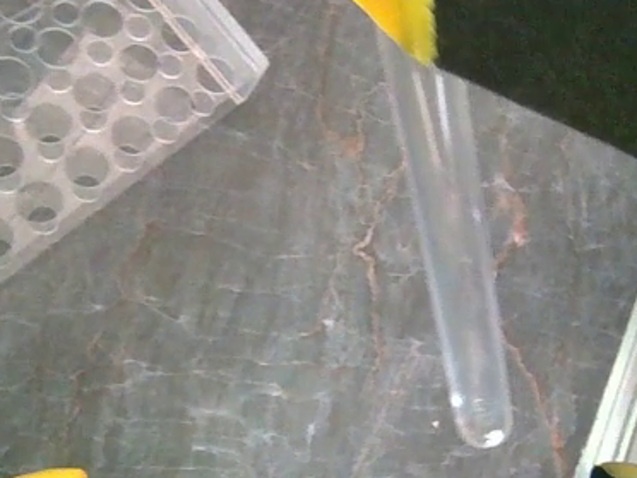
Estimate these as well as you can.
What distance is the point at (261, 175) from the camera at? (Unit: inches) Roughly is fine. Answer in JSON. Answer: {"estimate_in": 11}
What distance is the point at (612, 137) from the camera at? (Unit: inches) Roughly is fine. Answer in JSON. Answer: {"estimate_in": 3}
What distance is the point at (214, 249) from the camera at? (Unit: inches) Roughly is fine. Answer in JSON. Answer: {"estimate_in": 11}
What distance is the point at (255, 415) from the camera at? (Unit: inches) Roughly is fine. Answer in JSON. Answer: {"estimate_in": 10}
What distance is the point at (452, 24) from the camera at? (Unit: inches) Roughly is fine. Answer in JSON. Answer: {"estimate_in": 4}
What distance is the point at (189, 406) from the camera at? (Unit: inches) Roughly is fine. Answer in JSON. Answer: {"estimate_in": 10}
